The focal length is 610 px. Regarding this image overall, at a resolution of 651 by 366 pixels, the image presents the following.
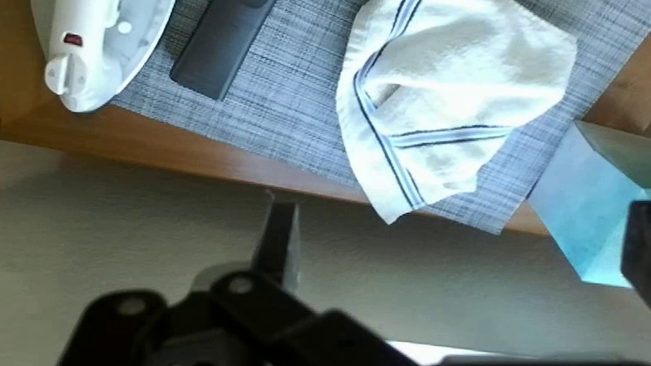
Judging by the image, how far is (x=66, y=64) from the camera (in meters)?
0.405

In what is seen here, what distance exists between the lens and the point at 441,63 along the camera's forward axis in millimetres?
548

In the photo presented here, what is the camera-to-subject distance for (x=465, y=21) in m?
0.538

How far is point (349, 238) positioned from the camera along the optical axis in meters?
0.739

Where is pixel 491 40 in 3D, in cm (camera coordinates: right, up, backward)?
(15.0, 12.9, -53.9)

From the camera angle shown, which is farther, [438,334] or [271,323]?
[438,334]

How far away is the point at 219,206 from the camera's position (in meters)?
0.702

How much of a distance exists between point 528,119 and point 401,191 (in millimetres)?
150

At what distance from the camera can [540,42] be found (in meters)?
0.547

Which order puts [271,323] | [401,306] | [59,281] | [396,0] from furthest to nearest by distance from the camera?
[401,306] > [59,281] > [396,0] > [271,323]

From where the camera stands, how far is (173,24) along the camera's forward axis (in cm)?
52.5

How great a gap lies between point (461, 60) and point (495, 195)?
0.650 feet

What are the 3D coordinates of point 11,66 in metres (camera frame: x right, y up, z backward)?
(-0.272, 0.101, -0.536)

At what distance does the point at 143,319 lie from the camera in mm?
107

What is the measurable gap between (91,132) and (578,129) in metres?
0.485

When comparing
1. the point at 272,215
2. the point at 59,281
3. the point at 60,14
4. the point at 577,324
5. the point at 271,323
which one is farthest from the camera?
the point at 577,324

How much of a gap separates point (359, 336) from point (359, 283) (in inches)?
23.43

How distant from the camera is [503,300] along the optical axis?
0.716 metres

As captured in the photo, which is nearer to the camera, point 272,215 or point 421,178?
point 272,215

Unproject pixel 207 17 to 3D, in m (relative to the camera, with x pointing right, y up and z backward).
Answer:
(-0.098, 0.138, -0.505)

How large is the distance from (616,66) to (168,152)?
1.501 ft

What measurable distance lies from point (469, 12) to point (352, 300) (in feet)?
1.054

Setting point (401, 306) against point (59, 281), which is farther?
point (401, 306)
